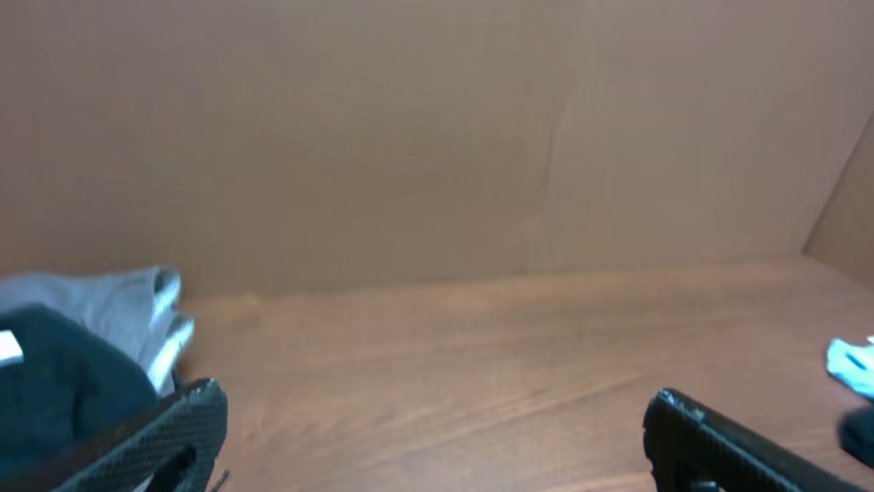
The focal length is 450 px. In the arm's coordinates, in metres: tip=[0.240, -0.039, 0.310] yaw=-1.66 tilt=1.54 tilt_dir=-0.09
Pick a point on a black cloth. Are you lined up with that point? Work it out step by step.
Black cloth: at (77, 387)
Spot straight below the gripper: below the picture
Error right in the picture ≈ -0.280 m
Error up in the picture ≈ 0.199 m
Picture right, in the arm's axes = (cos(yaw), sin(yaw)) = (cos(-1.66), sin(-1.66)) = (-0.089, -0.996)
Picture up, in the arm's axes = (-sin(yaw), cos(yaw)) = (0.996, -0.089)
Move = error right × picture right + error up × picture up = -0.280 × (-0.089, -0.996) + 0.199 × (0.996, -0.089) = (0.223, 0.261) m
Target = tip + move = (0.240, -0.039) + (0.223, 0.261) = (0.463, 0.222) m
Distance to move = √(0.223² + 0.261²) = 0.343 m
Lined up (within 0.02 m)? 0.343 ≥ 0.02, so no
